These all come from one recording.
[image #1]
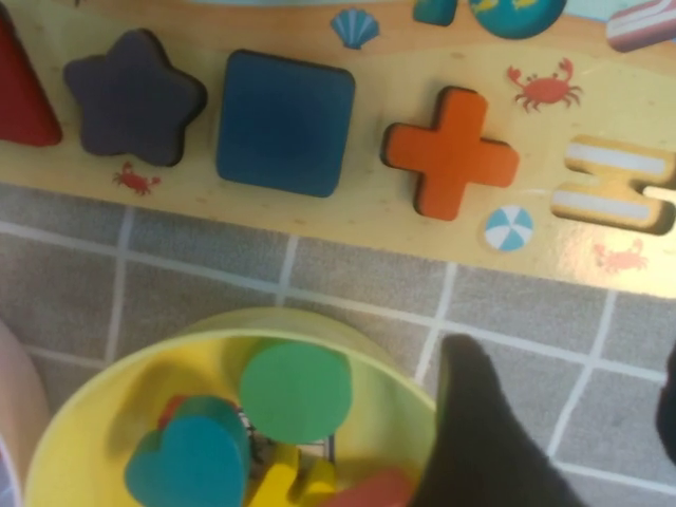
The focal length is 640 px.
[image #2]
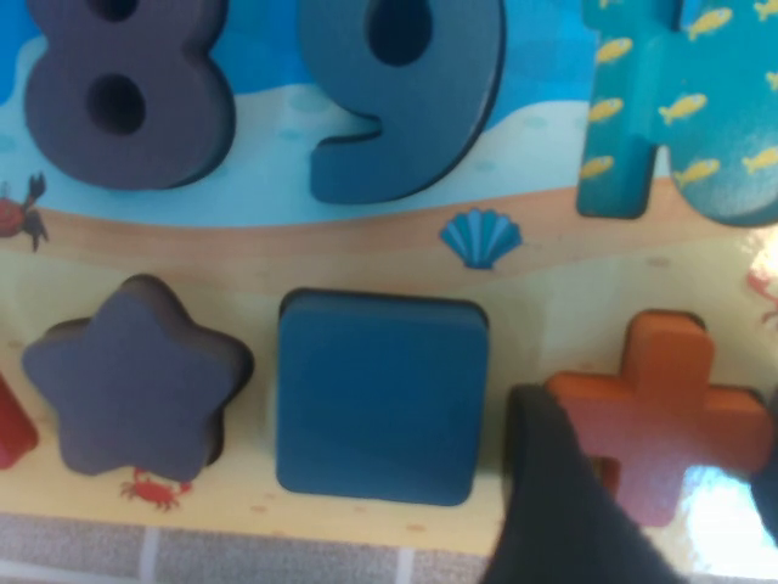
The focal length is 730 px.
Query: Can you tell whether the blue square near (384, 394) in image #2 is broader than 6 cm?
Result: no
